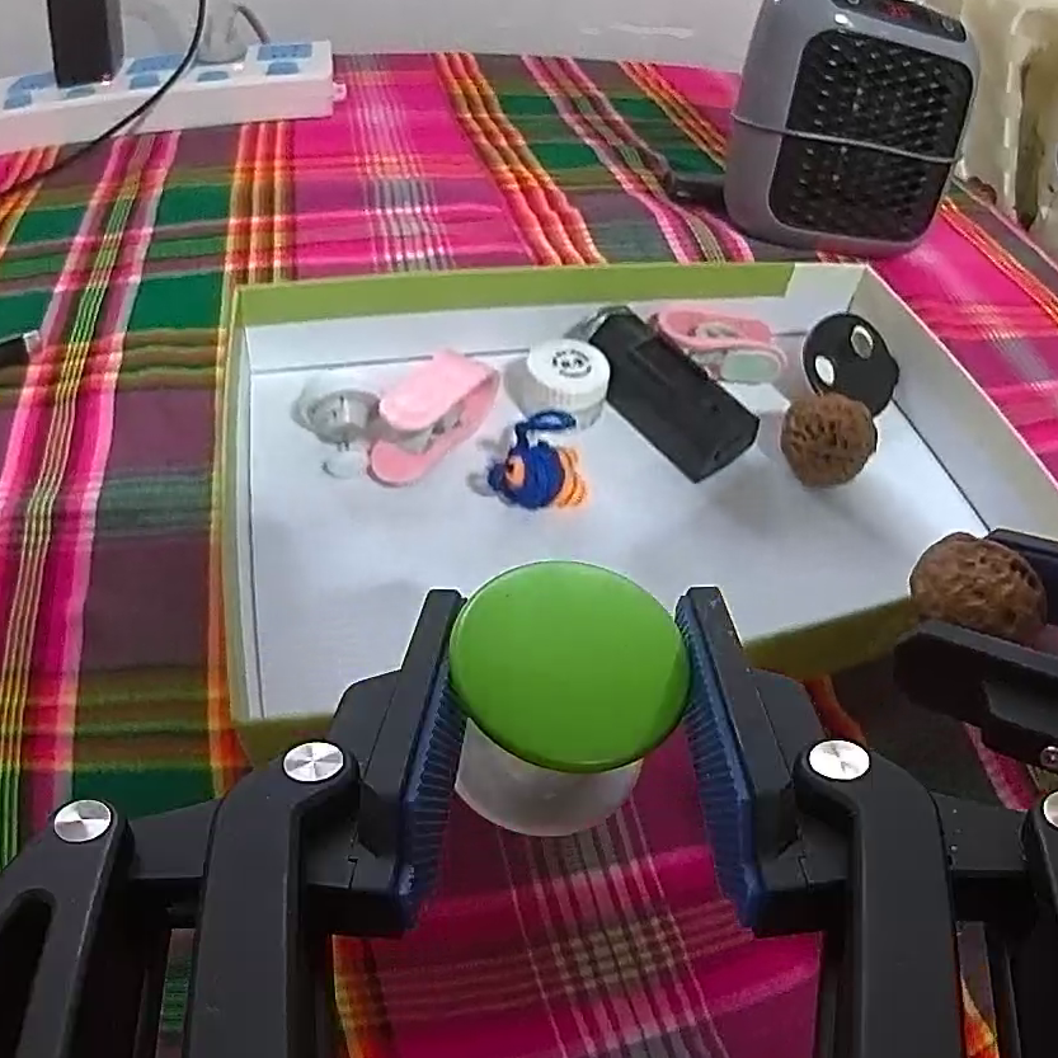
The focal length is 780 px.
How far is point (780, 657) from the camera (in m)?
0.171
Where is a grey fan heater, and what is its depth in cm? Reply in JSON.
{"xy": [857, 79], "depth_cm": 30.4}
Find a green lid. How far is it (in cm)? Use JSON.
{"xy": [568, 663], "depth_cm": 10.0}
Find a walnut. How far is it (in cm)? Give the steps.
Pixel: (828, 435)
Edges: (825, 393), (831, 485)
Apparent size = √((831 − 825)² + (485 − 393)²) = 92 px
True size ≈ 3.0 cm
Depth = focal length × true size / apparent size = 780 × 3.0 / 92 = 25.4 cm
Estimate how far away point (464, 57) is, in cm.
51.1
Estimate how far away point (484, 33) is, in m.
0.574
